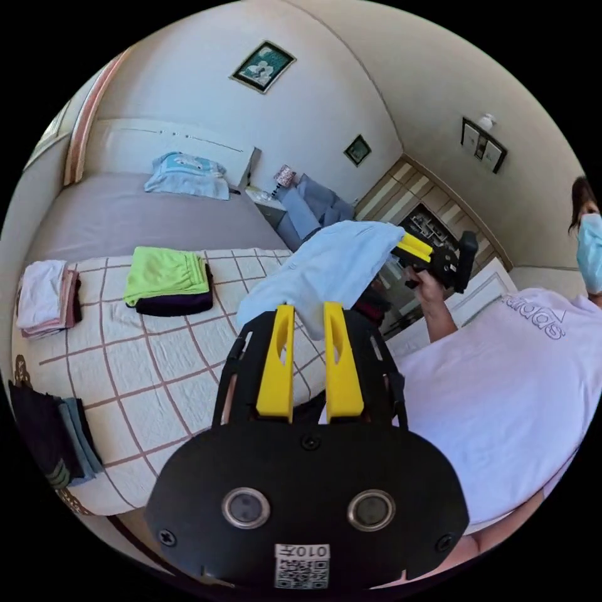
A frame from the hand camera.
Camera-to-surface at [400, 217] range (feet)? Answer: 10.3ft
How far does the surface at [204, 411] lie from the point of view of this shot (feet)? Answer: 1.4ft
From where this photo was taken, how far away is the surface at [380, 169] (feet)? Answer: 9.3ft
